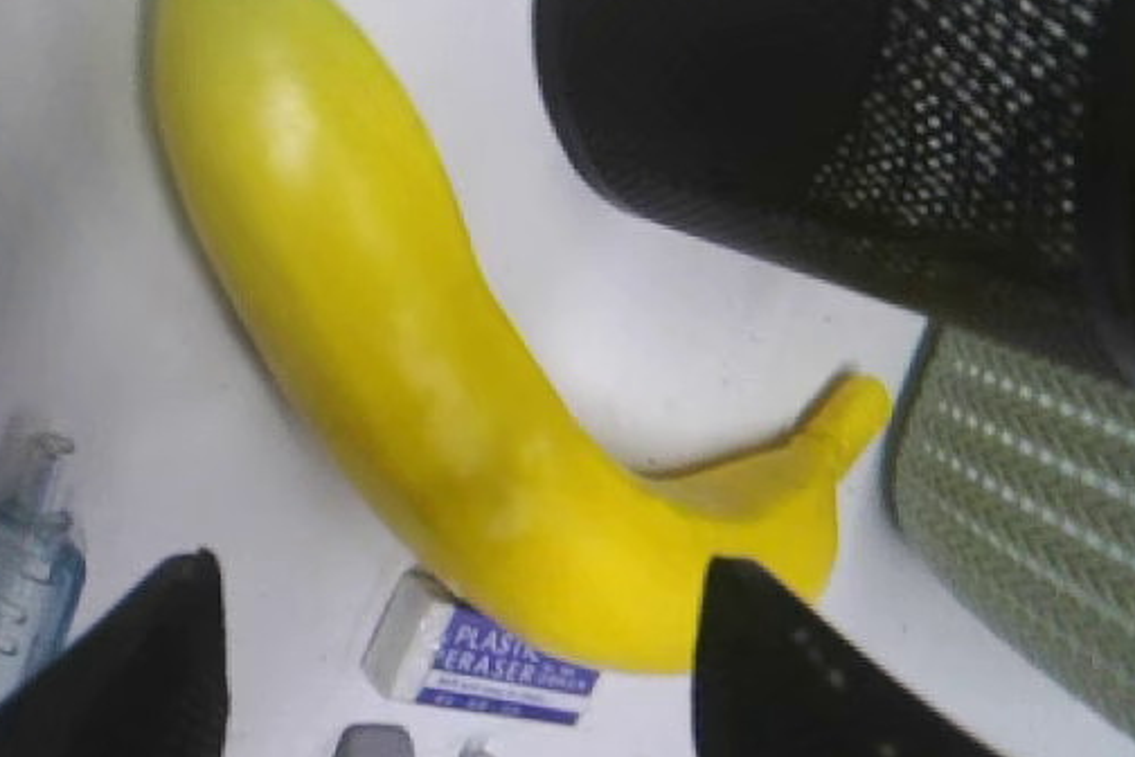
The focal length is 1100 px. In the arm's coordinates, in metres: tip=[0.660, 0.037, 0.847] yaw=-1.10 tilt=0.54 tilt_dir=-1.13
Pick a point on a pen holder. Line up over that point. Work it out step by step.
Pen holder: pixel (841, 43)
Where the gripper would land: (226, 397)
Error right in the image ≈ 0.052 m
Error up in the image ≈ 0.059 m
Image right, in the arm's axes = (cos(yaw), sin(yaw)) = (cos(-1.10), sin(-1.10)) = (0.454, -0.891)
Image up, in the arm's axes = (-sin(yaw), cos(yaw)) = (0.891, 0.454)
Move = error right * image right + error up * image up = 0.052 * (0.454, -0.891) + 0.059 * (0.891, 0.454) = (0.076, -0.020) m
Goal = tip + move = (0.660, 0.037) + (0.076, -0.020) = (0.736, 0.017) m
Length of the move = sqrt(0.076^2 + (-0.020)^2) = 0.079 m
Already lined up (within 0.02 m)? 0.079 >= 0.02, so no
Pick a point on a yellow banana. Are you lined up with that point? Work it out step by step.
Yellow banana: pixel (392, 359)
Where the gripper would land: (226, 397)
Error right in the image ≈ 0.013 m
Error up in the image ≈ 0.015 m
Image right, in the arm's axes = (cos(yaw), sin(yaw)) = (cos(-1.10), sin(-1.10)) = (0.454, -0.891)
Image up, in the arm's axes = (-sin(yaw), cos(yaw)) = (0.891, 0.454)
Move = error right * image right + error up * image up = 0.013 * (0.454, -0.891) + 0.015 * (0.891, 0.454) = (0.019, -0.005) m
Goal = tip + move = (0.660, 0.037) + (0.019, -0.005) = (0.679, 0.032) m
Length of the move = sqrt(0.019^2 + (-0.005)^2) = 0.01965 m
Lined up (within 0.02 m)? 0.01965 < 0.02, so yes
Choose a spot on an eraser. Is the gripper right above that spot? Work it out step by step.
Eraser: pixel (480, 658)
Where the gripper would land: (226, 397)
Error right in the image ≈ 0.042 m
Error up in the image ≈ -0.059 m
Image right, in the arm's axes = (cos(yaw), sin(yaw)) = (cos(-1.10), sin(-1.10)) = (0.454, -0.891)
Image up, in the arm's axes = (-sin(yaw), cos(yaw)) = (0.891, 0.454)
Move = error right * image right + error up * image up = 0.042 * (0.454, -0.891) + (-0.059) * (0.891, 0.454) = (-0.034, -0.064) m
Goal = tip + move = (0.660, 0.037) + (-0.034, -0.064) = (0.626, -0.027) m
Length of the move = sqrt((-0.034)^2 + (-0.064)^2) = 0.072 m
Lined up (within 0.02 m)? 0.072 >= 0.02, so no
